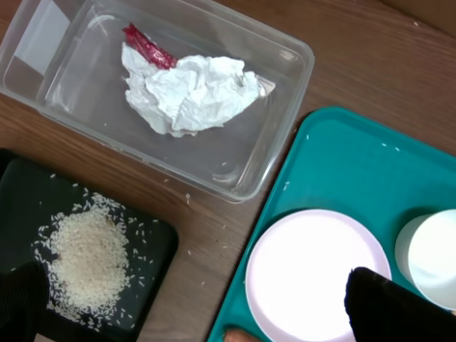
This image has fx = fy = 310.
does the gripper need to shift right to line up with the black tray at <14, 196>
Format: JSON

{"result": false}

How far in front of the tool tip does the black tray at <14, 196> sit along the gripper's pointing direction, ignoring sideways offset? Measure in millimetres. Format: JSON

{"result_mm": 292}

